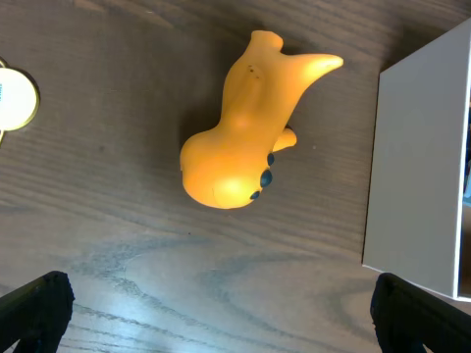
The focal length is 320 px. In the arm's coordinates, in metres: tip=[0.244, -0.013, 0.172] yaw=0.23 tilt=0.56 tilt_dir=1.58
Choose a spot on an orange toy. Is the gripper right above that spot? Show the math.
Orange toy: at (227, 157)
Going straight down, the gripper lands at: (186, 234)
Gap right in the picture ≈ 0.024 m
Gap up in the picture ≈ 0.058 m
Picture right, in the arm's axes = (cos(yaw), sin(yaw)) = (cos(0.23), sin(0.23)) = (0.974, 0.228)
Picture up, in the arm's axes = (-sin(yaw), cos(yaw)) = (-0.228, 0.974)
Move = gap right × picture right + gap up × picture up = 0.024 × (0.974, 0.228) + 0.058 × (-0.228, 0.974) = (0.010, 0.062) m
New position = tip + move = (0.244, -0.013) + (0.010, 0.062) = (0.254, 0.049) m
Length of the move = √(0.010² + 0.062²) = 0.063 m
Lined up (within 0.02 m)? 0.063 ≥ 0.02, so no
